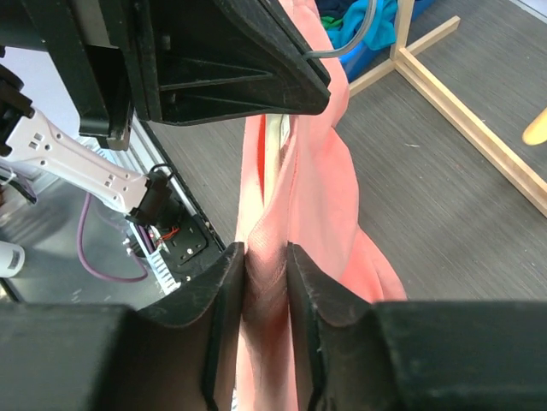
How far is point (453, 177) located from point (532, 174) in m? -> About 0.104 m
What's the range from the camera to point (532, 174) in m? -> About 0.491 m
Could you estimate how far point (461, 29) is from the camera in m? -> About 0.631 m
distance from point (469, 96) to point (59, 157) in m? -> About 0.646 m
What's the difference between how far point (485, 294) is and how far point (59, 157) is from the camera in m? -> About 0.114 m
